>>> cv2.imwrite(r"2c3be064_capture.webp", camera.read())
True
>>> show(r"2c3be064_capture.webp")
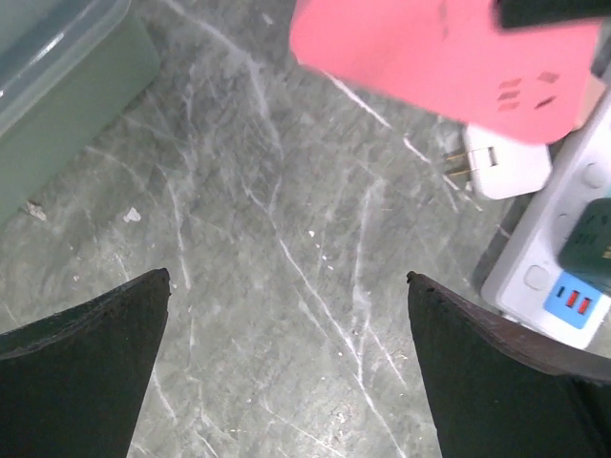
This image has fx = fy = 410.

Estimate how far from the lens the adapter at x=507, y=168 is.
From the viewpoint of this photo, the adapter at x=507, y=168 is 11.8 inches away.
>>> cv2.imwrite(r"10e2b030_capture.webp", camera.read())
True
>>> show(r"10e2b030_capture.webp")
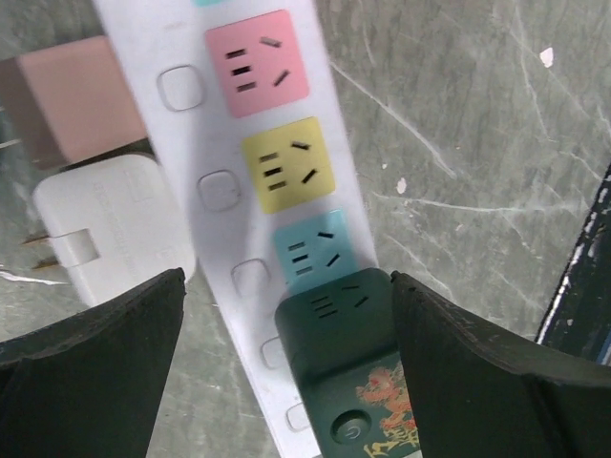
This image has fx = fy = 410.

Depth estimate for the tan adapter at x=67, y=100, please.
From the viewpoint of this photo, the tan adapter at x=67, y=100 is 5.9 inches away.
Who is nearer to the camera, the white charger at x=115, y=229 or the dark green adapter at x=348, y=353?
Looking at the white charger at x=115, y=229 and the dark green adapter at x=348, y=353, what sits nearer the lens is the dark green adapter.
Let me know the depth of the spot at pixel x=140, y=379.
Looking through the camera, the spot at pixel x=140, y=379 is about 4.3 inches away.
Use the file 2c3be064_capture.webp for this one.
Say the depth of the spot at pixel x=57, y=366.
The depth at the spot at pixel x=57, y=366 is 3.2 inches.
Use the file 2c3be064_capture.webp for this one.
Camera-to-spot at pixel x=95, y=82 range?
The spot at pixel x=95, y=82 appears at a camera distance of 9.4 inches.
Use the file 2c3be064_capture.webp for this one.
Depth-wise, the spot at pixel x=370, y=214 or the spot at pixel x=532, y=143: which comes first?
Measured from the camera, the closer of the spot at pixel x=370, y=214 and the spot at pixel x=532, y=143 is the spot at pixel x=532, y=143.
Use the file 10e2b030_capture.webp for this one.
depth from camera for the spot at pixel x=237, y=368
The spot at pixel x=237, y=368 has a depth from the camera of 9.1 inches.
